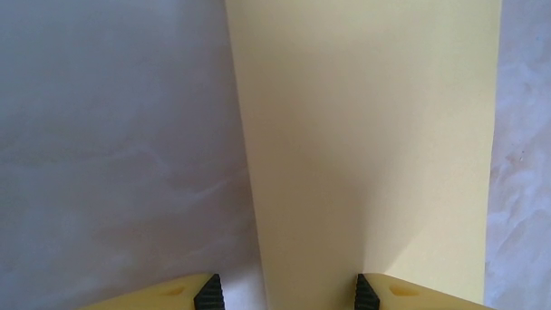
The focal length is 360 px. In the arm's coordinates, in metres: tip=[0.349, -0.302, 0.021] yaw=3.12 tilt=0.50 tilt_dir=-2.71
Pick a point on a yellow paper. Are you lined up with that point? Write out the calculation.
Yellow paper: pixel (365, 37)
Spot straight below the gripper: (276, 275)
Error right in the picture ≈ 0.024 m
Error up in the picture ≈ 0.065 m
Picture right, in the arm's axes = (cos(yaw), sin(yaw)) = (cos(3.12), sin(3.12)) = (-1.000, 0.022)
Picture up, in the arm's axes = (-sin(yaw), cos(yaw)) = (-0.022, -1.000)
Move = error right * picture right + error up * picture up = 0.024 * (-1.000, 0.022) + 0.065 * (-0.022, -1.000) = (-0.025, -0.064) m
Target = tip + move = (0.349, -0.302) + (-0.025, -0.064) = (0.324, -0.366) m
Length of the move = sqrt((-0.025)^2 + (-0.064)^2) = 0.069 m
Lined up (within 0.02 m)? 0.069 >= 0.02, so no
